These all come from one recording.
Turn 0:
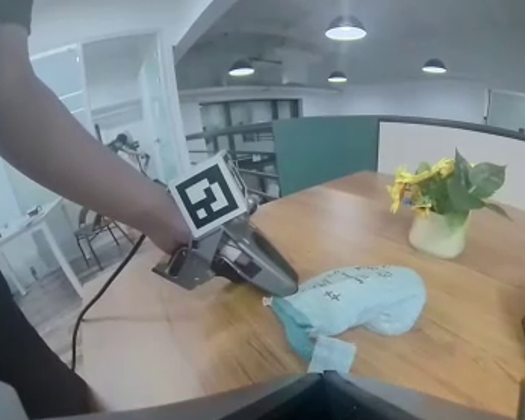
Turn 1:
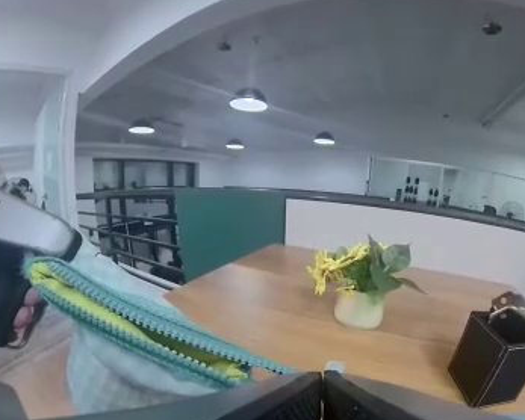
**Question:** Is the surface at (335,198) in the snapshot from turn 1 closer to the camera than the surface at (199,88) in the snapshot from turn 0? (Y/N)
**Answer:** Y

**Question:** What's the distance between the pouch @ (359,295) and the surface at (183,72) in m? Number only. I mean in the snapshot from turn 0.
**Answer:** 5.31

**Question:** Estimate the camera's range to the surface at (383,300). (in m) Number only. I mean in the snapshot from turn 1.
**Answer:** 0.36

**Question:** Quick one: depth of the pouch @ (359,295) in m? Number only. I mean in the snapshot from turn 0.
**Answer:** 0.21

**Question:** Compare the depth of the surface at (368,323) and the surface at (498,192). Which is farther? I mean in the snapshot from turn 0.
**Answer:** surface at (498,192)

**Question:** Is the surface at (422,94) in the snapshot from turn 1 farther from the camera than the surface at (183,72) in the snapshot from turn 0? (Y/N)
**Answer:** N

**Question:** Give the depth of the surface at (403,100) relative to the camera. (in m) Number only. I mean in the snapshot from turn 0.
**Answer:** 4.36

